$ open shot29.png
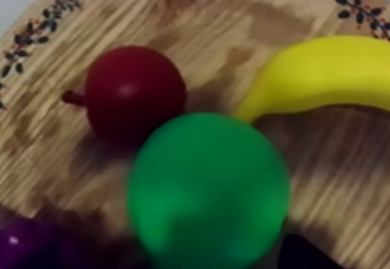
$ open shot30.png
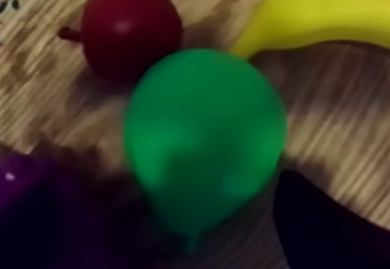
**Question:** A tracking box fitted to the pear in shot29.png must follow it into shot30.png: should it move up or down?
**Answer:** up

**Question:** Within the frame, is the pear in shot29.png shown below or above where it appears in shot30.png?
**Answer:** below

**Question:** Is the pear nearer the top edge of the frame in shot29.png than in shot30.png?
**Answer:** no

